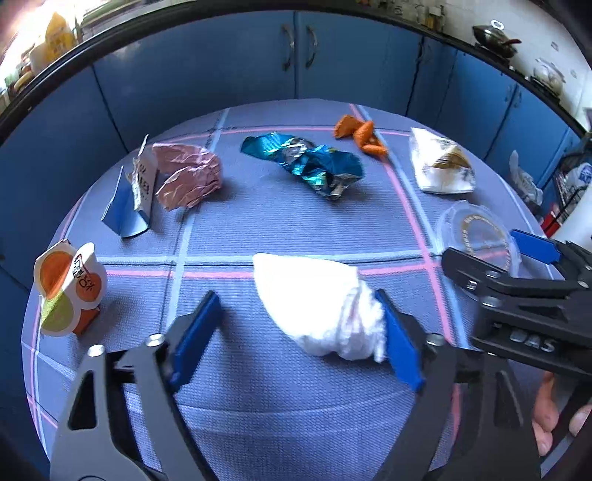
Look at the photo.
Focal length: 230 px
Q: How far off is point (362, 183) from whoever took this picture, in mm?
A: roughly 171 millimetres
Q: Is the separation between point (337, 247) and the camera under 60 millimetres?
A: no
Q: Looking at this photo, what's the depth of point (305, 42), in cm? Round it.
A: roughly 35 centimetres
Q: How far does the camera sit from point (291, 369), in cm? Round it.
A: roughly 10 centimetres
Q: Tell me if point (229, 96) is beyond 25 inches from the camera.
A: no
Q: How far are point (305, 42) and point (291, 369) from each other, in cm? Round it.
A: roughly 53 centimetres
